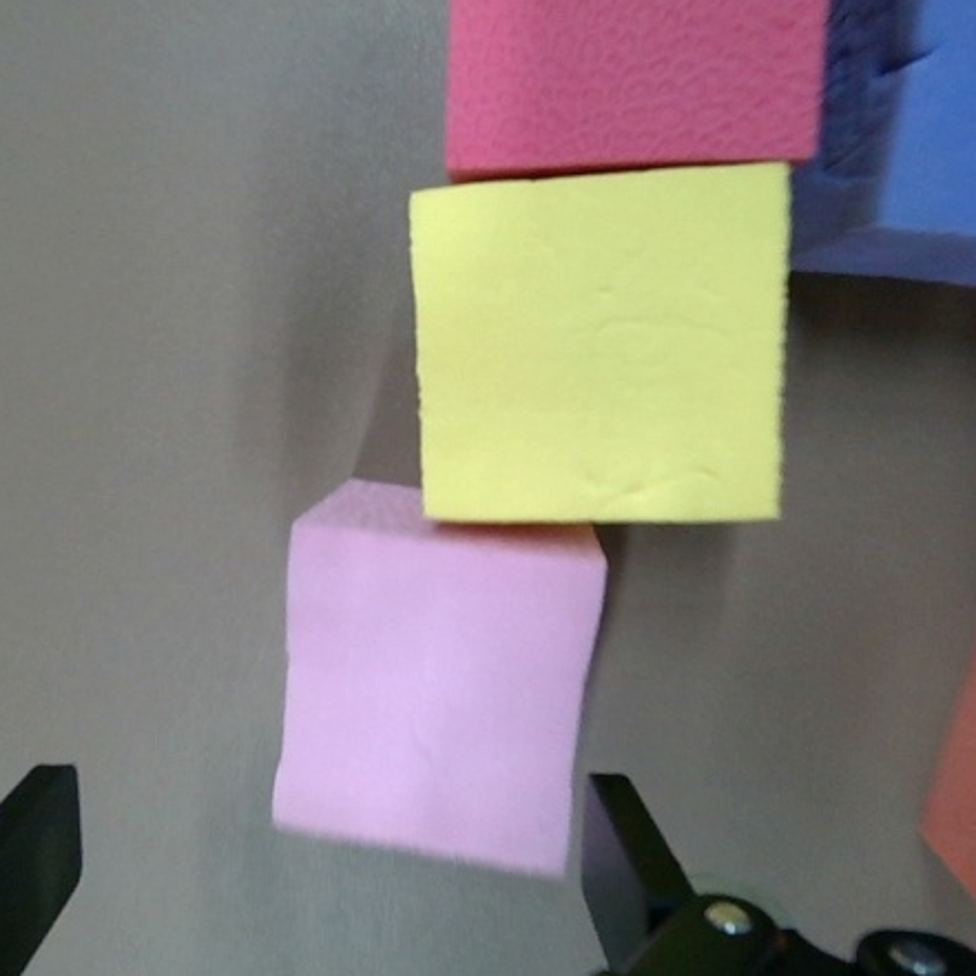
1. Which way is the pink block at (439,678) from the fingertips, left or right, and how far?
Right by 0.8 in
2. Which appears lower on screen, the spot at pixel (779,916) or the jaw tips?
The spot at pixel (779,916)
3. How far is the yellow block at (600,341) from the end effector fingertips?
Approximately 4.0 in
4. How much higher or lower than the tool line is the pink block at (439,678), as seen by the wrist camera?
Up by 1.1 in
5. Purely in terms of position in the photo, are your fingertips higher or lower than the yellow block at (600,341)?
Lower
